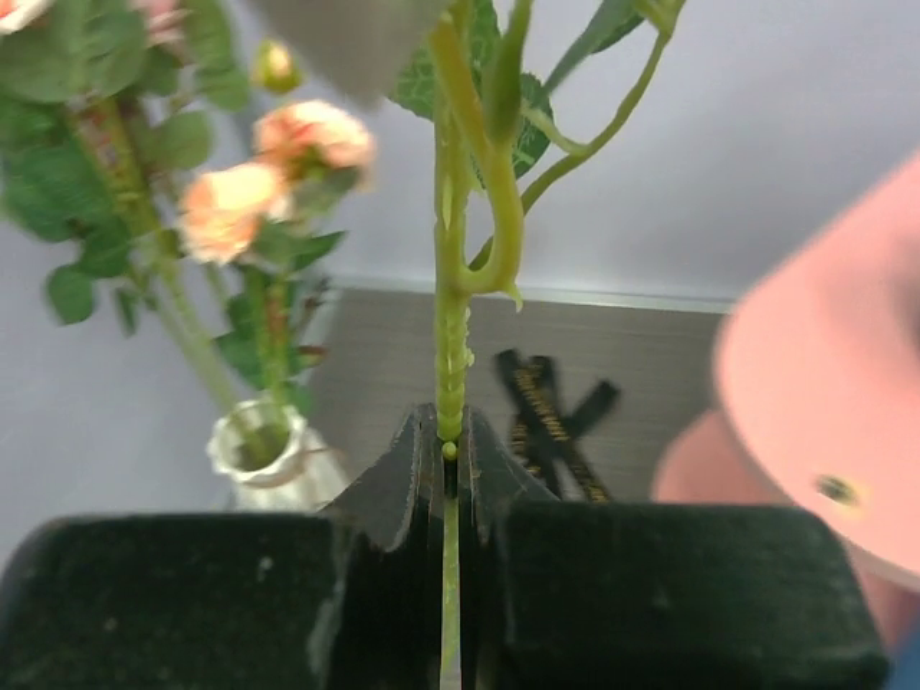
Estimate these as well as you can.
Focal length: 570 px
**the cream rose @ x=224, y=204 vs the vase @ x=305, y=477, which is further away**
vase

